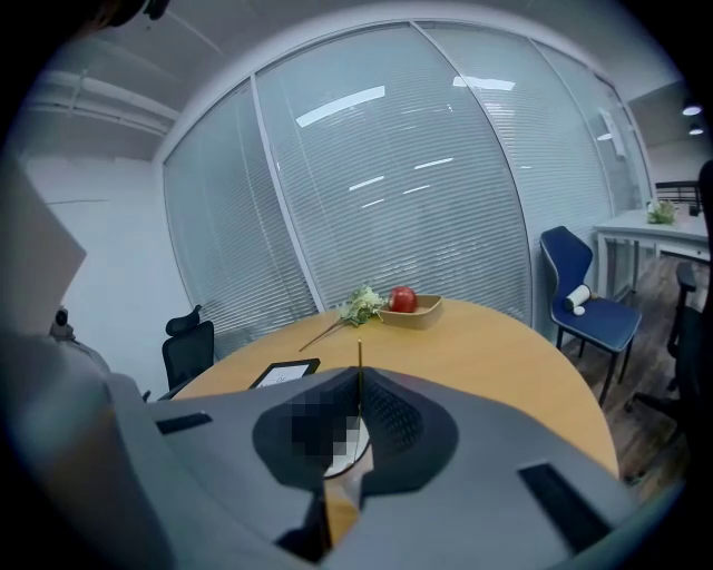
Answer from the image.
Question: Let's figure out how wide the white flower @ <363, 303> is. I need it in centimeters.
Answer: 12.2 cm

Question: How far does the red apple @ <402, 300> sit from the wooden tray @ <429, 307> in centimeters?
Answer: 8.6 cm

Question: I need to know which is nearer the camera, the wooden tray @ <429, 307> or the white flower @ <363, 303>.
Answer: the wooden tray

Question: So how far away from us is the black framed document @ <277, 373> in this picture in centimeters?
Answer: 36.1 cm

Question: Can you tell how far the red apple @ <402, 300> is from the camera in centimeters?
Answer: 44.4 cm

